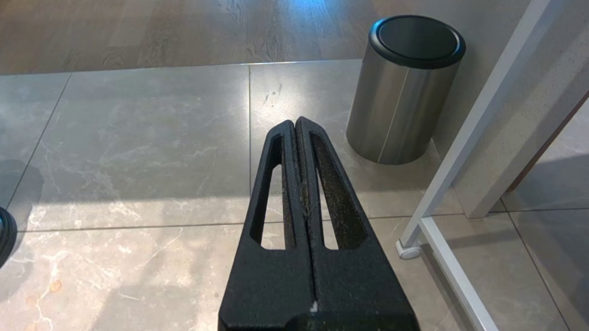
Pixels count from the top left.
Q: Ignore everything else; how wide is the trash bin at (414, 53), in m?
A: That'd be about 0.194 m.
